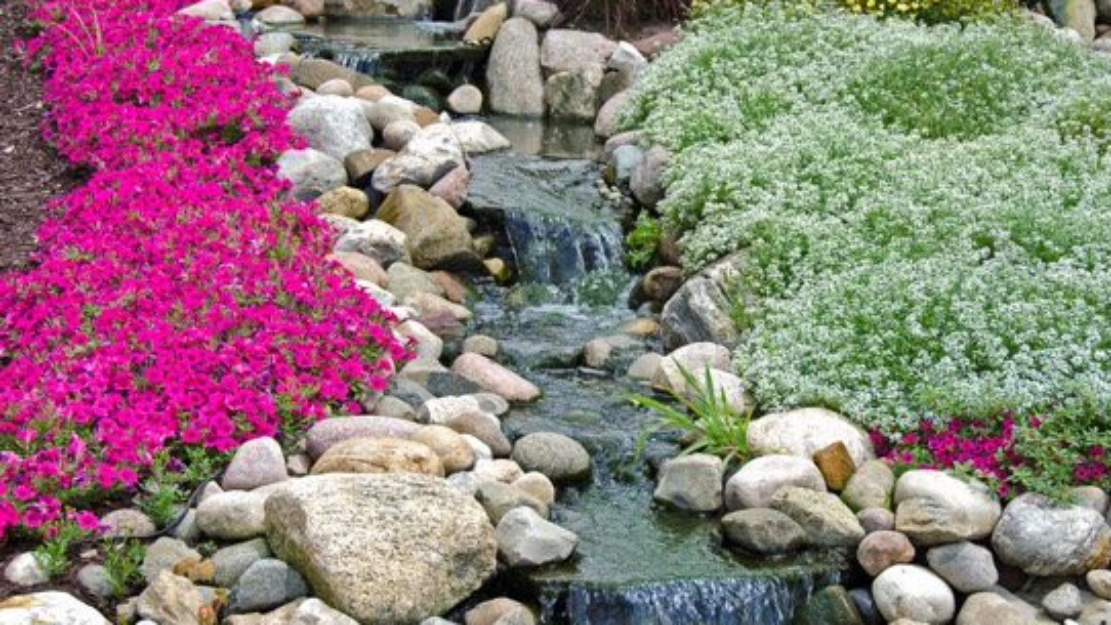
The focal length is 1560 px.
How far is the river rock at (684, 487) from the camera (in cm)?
671.1
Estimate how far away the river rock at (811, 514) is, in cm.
635.9
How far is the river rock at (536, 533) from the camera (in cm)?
615.6
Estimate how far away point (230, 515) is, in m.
6.113
